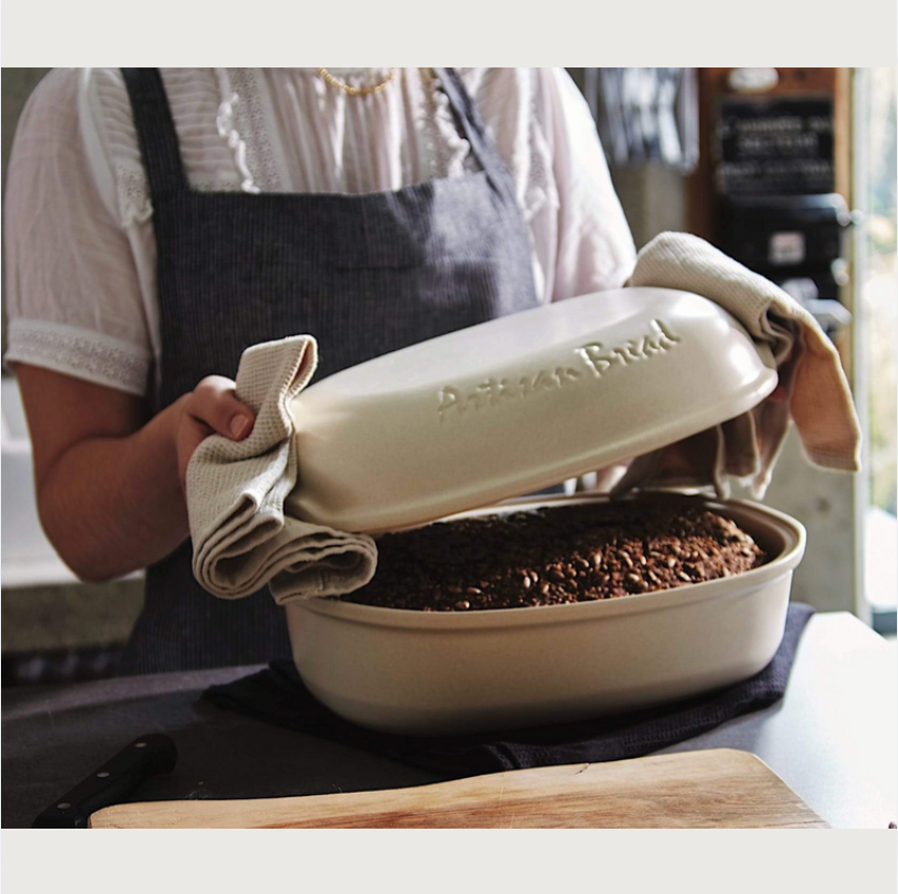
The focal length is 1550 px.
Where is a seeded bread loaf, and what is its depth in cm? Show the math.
Location: (557, 558)
Edges: (345, 596), (749, 539)
Span in pixels = √((749 - 345)² + (596 - 539)²) = 408 px
Real span ≈ 24.6 cm
Distance = focal length · real span / span in pixels = 1550 · 24.6 / 408 = 93.5 cm
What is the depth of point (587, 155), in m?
1.377
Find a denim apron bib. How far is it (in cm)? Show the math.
Location: (310, 292)
Edges: (124, 672), (441, 69)
Span in pixels = √((441 - 124)² + (672 - 69)²) = 681 px
Real span ≈ 53.7 cm
Distance = focal length · real span / span in pixels = 1550 · 53.7 / 681 = 122.2 cm
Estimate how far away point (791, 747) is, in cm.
91.9
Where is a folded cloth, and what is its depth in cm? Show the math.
Location: (531, 742)
Edges: (202, 696), (784, 692)
Span in pixels = √((784 - 202)² + (696 - 692)²) = 582 px
Real span ≈ 35.1 cm
Distance = focal length · real span / span in pixels = 1550 · 35.1 / 582 = 93.5 cm
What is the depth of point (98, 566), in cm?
124.6
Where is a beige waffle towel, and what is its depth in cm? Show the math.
Location: (260, 493)
Edges: (252, 348), (275, 601)
Span in pixels = √((275 - 252)² + (601 - 348)²) = 254 px
Real span ≈ 14.6 cm
Distance = focal length · real span / span in pixels = 1550 · 14.6 / 254 = 89.1 cm
